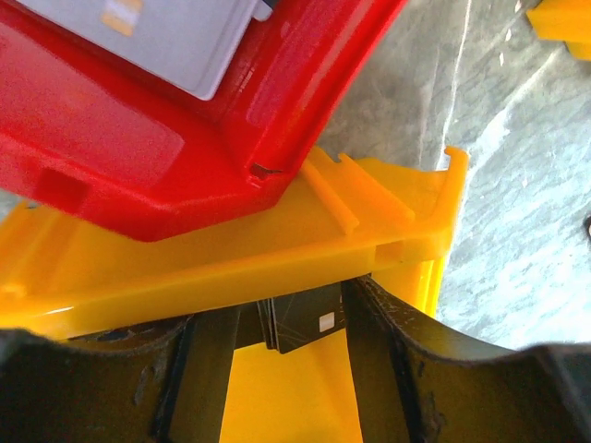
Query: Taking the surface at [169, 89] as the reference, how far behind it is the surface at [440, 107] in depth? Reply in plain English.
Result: The surface at [440, 107] is 1.5 inches farther back.
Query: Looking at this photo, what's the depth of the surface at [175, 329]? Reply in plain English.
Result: The surface at [175, 329] sits about 3.0 inches away.
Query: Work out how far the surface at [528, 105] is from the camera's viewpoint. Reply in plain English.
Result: Close to 6.6 inches.
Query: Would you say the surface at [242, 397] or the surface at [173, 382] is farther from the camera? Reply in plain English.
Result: The more distant is the surface at [242, 397].
